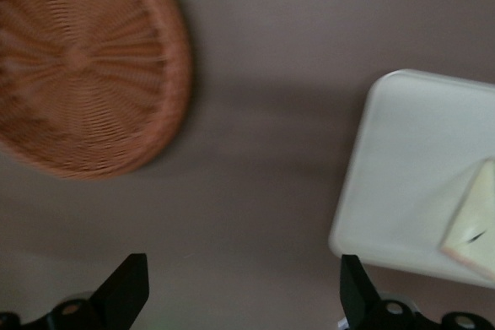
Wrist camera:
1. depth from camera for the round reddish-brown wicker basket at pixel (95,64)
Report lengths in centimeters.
About 39.9 centimeters
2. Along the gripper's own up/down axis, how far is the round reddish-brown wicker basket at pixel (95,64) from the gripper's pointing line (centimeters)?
Up 12.0 centimeters
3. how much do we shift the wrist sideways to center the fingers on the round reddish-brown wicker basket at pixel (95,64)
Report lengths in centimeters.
Left 20.2 centimeters
